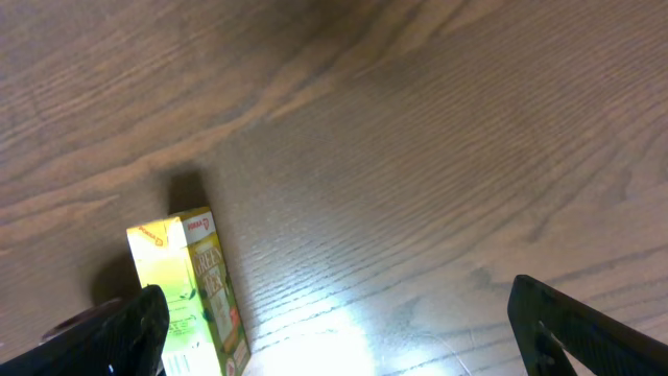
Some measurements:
Question: Is it left or right that the juice carton at (x=174, y=244) needs to move in order to be horizontally centred in the image?
Answer: right

Question: Avoiding the barcode at (x=174, y=359): gripper up or down in frame?
Answer: up

Question: Looking from the barcode at (x=174, y=359) in the image, is the juice carton at (x=174, y=244) up or down?
Answer: up

Question: To line up sideways with the barcode at (x=174, y=359), should the gripper move to the left or to the right?
Answer: left

Question: Would the gripper fingertips overshoot the barcode at (x=174, y=359) given a forward move of 1.5in?
Answer: no

